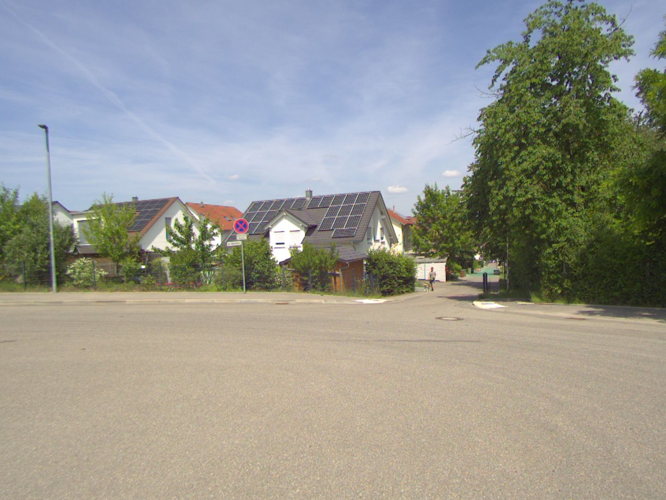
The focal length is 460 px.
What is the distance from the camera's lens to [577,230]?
57.6ft

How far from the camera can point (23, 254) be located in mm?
17370

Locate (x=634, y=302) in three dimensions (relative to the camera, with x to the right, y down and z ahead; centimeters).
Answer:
(942, 159, 1480)

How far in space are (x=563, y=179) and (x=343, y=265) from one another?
10006mm

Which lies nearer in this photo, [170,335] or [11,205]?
[170,335]

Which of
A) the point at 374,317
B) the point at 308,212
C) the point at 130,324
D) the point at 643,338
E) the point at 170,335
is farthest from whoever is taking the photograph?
the point at 308,212

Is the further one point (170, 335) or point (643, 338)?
point (643, 338)

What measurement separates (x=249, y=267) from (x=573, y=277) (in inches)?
491

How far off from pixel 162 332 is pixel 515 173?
46.7 ft

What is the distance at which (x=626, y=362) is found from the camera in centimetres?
731

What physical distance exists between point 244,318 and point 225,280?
309 inches

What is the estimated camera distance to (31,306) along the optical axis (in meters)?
13.6

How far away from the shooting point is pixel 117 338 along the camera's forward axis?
334 inches

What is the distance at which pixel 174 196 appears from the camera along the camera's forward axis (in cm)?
4585

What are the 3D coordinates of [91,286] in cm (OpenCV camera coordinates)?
(-951, 139, 1786)

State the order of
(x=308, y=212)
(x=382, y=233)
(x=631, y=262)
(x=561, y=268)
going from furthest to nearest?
(x=382, y=233)
(x=308, y=212)
(x=561, y=268)
(x=631, y=262)

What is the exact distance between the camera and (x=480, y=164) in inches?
765

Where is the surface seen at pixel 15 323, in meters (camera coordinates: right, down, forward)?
(-7.06, 1.58, 10.04)

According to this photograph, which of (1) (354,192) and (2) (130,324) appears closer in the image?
(2) (130,324)

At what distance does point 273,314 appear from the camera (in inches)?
498

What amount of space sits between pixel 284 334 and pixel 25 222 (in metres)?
15.3

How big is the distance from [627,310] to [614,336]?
4867 millimetres

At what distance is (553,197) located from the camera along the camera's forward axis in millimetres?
17569
